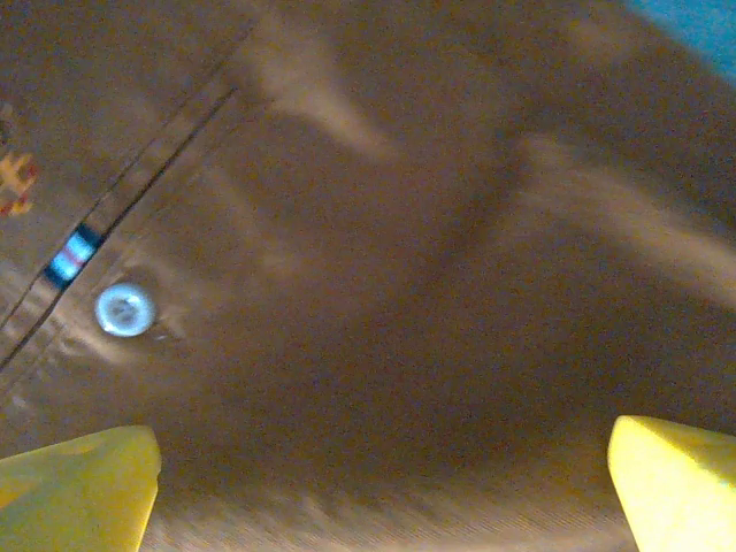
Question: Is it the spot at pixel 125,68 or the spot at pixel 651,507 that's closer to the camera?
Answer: the spot at pixel 651,507

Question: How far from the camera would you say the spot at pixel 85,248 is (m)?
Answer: 0.146 m

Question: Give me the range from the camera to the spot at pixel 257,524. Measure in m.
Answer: 0.137 m

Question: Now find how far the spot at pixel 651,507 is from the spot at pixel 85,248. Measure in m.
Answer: 0.166 m

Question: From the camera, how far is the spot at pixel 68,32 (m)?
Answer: 0.133 m

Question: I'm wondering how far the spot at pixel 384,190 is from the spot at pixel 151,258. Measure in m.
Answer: 0.079 m

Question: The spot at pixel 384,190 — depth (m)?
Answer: 0.140 m

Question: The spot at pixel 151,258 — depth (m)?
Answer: 0.146 m

